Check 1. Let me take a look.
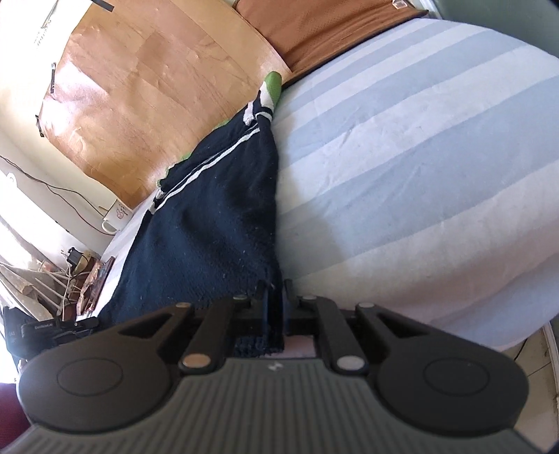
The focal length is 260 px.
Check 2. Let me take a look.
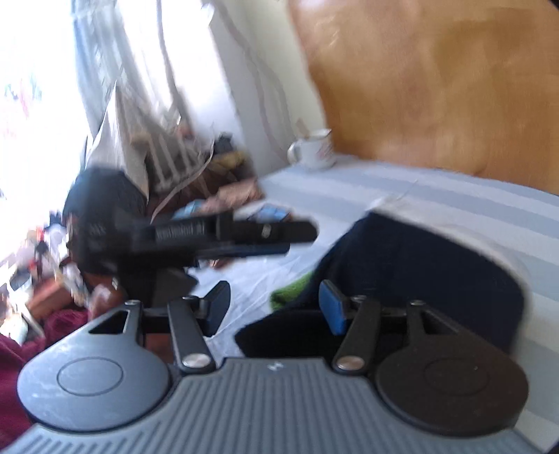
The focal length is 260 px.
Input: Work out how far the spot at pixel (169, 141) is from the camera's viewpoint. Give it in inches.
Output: 29.5 inches
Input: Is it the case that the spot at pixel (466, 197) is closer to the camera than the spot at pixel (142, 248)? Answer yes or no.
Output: No
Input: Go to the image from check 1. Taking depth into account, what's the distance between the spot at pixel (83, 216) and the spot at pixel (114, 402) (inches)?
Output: 46.8 inches
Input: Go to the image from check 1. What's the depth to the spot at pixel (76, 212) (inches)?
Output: 35.1 inches
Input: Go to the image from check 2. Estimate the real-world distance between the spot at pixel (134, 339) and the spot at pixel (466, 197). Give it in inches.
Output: 18.0 inches
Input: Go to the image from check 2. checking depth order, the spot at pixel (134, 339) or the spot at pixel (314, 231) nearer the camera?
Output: The spot at pixel (134, 339)
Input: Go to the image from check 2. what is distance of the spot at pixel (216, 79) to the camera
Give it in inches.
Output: 28.8 inches
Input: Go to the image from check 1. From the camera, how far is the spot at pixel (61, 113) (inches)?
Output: 24.5 inches
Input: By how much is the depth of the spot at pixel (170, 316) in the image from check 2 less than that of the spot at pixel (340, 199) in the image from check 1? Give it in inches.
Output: 3.7 inches
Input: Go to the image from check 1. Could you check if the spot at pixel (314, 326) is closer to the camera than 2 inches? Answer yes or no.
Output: No
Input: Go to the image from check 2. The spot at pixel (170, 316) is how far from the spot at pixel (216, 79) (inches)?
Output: 32.8 inches
